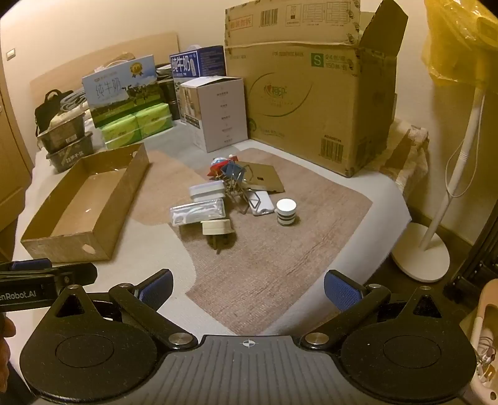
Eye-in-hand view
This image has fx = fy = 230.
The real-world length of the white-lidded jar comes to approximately 1.8 inches.
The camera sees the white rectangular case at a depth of 15.0 inches.
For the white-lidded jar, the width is 1.3 inches.
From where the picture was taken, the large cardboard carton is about 17.0 inches away.
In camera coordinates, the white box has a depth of 21.7 inches.
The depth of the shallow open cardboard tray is 12.2 inches.
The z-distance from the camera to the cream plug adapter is 13.1 inches.
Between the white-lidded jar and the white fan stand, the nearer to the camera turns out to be the white-lidded jar.
